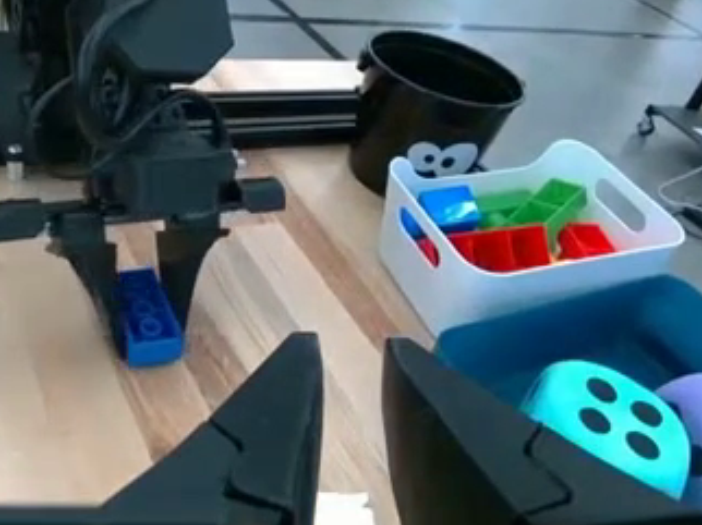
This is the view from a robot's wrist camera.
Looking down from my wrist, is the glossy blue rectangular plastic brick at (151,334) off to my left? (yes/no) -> yes
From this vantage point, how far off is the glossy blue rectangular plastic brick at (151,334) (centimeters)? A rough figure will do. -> The camera is 42 centimetres from the glossy blue rectangular plastic brick at (151,334).
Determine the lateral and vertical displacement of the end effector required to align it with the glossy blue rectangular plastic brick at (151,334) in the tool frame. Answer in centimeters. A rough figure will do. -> The in-plane displacement from the gripper axis to the glossy blue rectangular plastic brick at (151,334) amounts to 9 centimetres left and 14 centimetres down.
